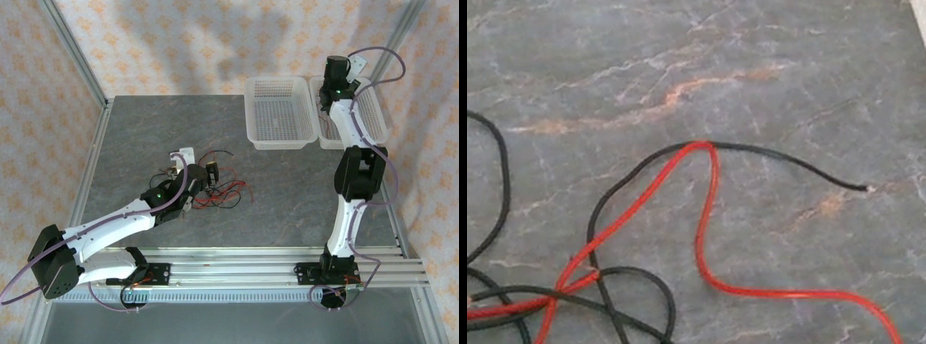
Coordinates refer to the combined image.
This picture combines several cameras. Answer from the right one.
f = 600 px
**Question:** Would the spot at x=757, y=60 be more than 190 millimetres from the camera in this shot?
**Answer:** yes

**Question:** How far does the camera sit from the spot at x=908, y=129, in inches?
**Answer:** Maybe 15.2 inches.

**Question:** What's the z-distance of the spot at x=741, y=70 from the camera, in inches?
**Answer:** That's 15.2 inches.

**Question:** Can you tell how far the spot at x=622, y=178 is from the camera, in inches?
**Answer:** Depth: 12.9 inches.

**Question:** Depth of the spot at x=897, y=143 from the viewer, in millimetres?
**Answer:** Its depth is about 378 millimetres.

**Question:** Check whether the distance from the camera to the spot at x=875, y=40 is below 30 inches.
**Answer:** yes

